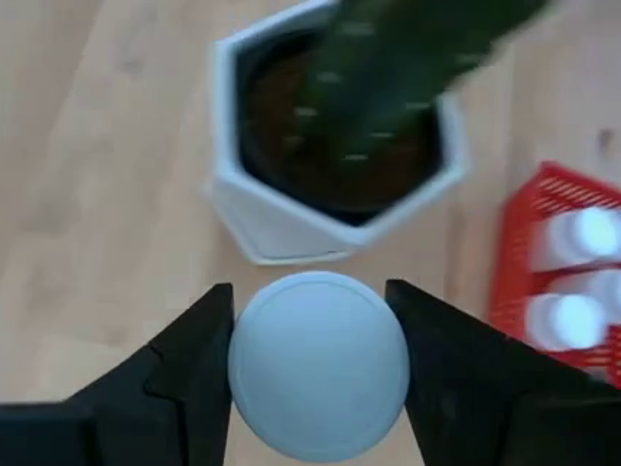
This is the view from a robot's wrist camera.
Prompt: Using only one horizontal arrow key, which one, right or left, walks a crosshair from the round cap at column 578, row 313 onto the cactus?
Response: left

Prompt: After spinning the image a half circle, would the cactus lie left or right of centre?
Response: left

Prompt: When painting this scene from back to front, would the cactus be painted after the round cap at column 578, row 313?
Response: yes

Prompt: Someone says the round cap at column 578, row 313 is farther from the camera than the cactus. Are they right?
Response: yes

